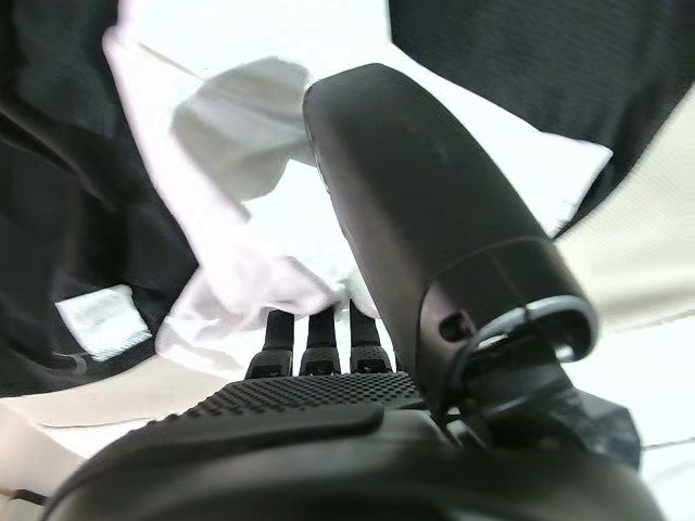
1. Along the viewing direction, how far away is pixel x=203, y=59? Tell me briefly.
In this image, the depth of pixel x=203, y=59 is roughly 5.6in.
